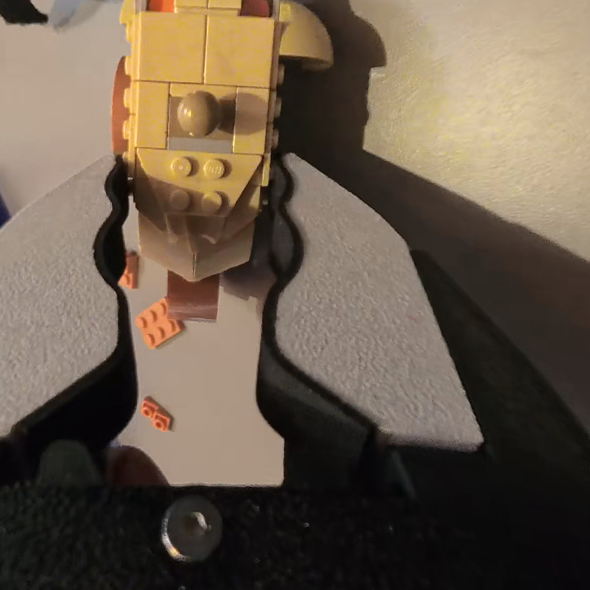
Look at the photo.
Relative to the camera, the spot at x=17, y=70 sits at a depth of 8.7 in.
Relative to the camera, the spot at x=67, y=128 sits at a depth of 8.4 in.
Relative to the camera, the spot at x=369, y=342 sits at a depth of 3.2 in.
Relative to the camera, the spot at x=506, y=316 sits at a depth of 5.6 in.
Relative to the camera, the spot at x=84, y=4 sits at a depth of 7.3 in.
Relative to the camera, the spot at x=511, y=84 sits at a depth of 4.9 in.
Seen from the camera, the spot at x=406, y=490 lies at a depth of 2.6 in.
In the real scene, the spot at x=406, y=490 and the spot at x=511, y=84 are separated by 4.1 in, point to point.
